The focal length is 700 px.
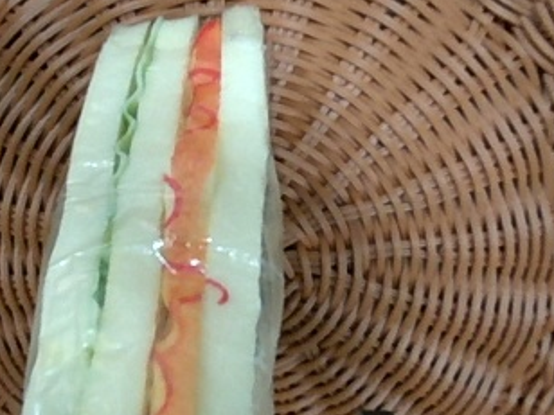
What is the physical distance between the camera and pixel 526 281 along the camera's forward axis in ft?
0.777

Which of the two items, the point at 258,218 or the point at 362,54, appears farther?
the point at 362,54

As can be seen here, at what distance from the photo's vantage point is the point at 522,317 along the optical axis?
0.239 m

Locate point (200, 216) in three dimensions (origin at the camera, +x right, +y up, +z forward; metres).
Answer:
(-0.018, -0.002, 0.162)

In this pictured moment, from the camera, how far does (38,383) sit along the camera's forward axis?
0.146 m

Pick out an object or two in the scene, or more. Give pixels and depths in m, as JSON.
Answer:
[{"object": "sandwich", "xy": [159, 317], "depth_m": 0.151}]

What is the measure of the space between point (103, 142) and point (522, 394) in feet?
0.544

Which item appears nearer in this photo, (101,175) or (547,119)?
(101,175)

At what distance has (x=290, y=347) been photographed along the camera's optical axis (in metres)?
0.245

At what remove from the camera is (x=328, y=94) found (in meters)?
0.221

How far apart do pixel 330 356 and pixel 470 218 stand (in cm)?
6.7

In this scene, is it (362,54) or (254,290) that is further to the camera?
(362,54)

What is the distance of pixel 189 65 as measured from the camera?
0.185m

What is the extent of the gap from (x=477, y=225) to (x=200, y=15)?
11.0cm

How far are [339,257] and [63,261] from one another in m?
0.104

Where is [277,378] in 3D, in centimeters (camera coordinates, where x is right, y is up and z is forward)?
(0.0, -6.0, 24.8)

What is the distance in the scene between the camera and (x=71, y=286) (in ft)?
0.514

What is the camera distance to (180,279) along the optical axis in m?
0.155
